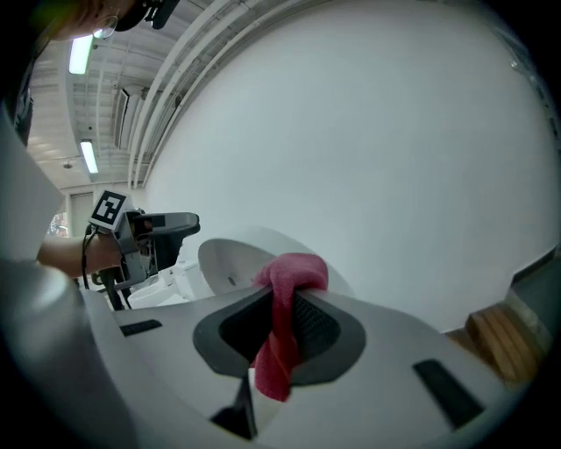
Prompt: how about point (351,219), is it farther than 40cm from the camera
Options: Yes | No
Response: Yes

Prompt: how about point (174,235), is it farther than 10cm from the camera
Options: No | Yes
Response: Yes

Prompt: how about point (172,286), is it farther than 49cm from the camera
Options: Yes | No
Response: Yes

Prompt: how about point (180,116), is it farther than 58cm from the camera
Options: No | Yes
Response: Yes

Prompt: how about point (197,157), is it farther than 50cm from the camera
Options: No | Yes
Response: Yes

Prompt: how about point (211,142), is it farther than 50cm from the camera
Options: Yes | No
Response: Yes

